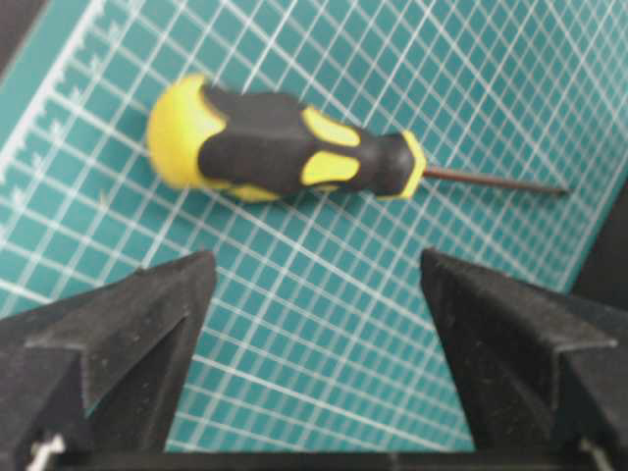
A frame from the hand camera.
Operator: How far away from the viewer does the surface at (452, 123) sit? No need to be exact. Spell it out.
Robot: Ten inches
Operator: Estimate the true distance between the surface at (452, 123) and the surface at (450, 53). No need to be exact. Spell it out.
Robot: One inch
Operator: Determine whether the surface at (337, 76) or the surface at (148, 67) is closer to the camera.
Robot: The surface at (148, 67)
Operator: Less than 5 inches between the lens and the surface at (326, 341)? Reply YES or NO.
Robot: NO
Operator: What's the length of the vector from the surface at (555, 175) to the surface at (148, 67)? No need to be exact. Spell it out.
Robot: Eight inches
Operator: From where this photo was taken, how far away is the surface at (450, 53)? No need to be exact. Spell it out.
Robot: Nine inches
